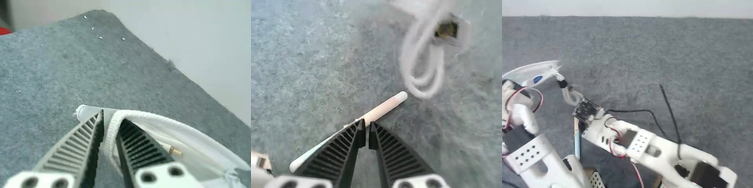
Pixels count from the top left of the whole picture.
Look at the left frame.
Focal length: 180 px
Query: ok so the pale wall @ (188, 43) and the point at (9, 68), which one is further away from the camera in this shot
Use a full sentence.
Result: Seen from the camera, of the pale wall @ (188, 43) and the point at (9, 68) the further one is the pale wall @ (188, 43).
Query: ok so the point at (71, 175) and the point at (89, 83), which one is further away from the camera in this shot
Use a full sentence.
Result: Seen from the camera, of the point at (71, 175) and the point at (89, 83) the further one is the point at (89, 83).
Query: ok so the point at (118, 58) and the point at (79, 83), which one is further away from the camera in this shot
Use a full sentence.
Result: Seen from the camera, of the point at (118, 58) and the point at (79, 83) the further one is the point at (118, 58).
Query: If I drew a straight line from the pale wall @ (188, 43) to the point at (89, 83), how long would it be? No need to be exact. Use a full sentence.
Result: distance from the pale wall @ (188, 43) to the point at (89, 83) is roughly 25 cm
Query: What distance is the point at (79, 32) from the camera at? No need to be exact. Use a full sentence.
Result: The distance from the camera to the point at (79, 32) is 43 cm.
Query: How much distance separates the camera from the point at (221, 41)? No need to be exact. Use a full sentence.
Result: The point at (221, 41) appears at a camera distance of 38 cm.
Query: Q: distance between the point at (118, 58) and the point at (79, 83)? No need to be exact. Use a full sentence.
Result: The point at (118, 58) and the point at (79, 83) are 12 cm apart.
